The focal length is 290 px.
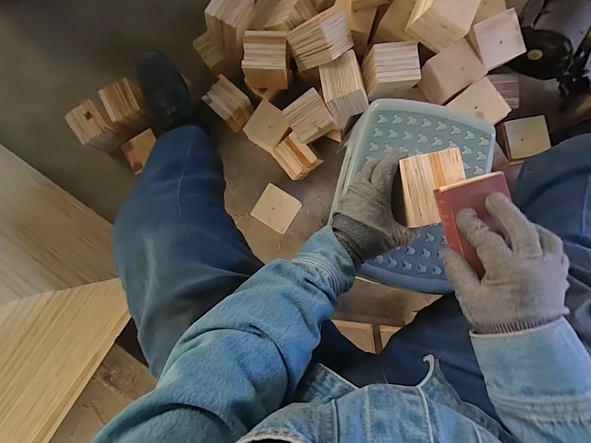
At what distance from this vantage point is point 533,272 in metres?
0.276

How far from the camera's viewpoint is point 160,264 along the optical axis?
1.053 feet

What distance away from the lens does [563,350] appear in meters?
0.266

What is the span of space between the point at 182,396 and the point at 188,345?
0.234ft

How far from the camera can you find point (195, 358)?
25.7cm

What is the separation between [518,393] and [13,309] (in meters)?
0.599

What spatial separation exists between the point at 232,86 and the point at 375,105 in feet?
1.354

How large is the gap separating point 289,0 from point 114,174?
2.537 ft

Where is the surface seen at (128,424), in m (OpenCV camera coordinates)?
(-0.127, 0.156, 0.217)

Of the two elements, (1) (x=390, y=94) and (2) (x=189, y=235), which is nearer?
(2) (x=189, y=235)

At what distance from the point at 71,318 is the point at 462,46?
0.931m

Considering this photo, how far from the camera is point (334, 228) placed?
0.396 meters

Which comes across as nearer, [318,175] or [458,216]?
[458,216]

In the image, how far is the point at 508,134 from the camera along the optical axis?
2.300ft

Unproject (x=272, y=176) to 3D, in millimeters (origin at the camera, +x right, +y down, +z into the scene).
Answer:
(-67, -130, 825)

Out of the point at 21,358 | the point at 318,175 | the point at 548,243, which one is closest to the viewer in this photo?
the point at 548,243

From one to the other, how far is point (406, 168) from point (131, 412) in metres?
0.385

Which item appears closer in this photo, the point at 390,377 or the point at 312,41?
the point at 390,377

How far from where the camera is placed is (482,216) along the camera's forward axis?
13.22 inches

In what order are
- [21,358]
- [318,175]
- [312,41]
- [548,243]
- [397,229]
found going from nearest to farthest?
[548,243]
[397,229]
[21,358]
[312,41]
[318,175]

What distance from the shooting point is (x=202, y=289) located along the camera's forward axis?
334 mm

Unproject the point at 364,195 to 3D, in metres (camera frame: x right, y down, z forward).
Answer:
(0.094, -0.035, 0.387)

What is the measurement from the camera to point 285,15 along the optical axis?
65.0cm
